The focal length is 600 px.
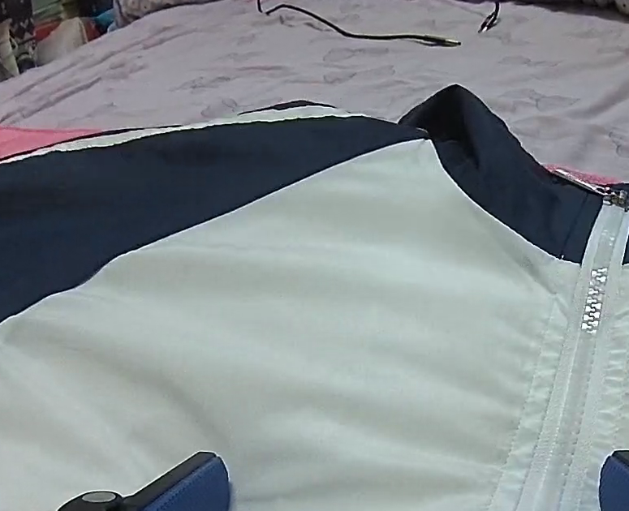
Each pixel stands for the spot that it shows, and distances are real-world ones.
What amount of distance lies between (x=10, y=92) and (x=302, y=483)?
681mm

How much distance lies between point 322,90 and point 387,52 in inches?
4.37

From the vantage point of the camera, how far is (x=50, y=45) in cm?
158.1

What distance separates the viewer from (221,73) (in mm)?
522

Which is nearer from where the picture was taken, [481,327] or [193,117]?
[481,327]

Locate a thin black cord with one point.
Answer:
(343, 32)

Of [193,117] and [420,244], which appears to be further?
[193,117]

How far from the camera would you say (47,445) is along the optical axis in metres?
0.141

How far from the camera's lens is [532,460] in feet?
0.395

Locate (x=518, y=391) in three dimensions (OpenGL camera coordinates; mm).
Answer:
(48, -32, -137)

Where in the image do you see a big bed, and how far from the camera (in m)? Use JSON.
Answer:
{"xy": [566, 105], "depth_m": 0.369}

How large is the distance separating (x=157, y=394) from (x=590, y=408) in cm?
10.6

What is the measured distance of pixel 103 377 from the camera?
6.10 inches

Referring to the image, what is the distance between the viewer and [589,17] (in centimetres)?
60.2

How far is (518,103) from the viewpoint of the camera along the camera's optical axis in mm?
377

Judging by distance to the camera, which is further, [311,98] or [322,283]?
[311,98]

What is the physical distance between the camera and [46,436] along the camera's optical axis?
0.143 meters

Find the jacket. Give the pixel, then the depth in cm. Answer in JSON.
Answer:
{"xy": [321, 331], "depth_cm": 15.8}

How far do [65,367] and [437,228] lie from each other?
11.9 cm

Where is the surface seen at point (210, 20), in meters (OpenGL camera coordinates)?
(-0.149, 0.320, -0.780)
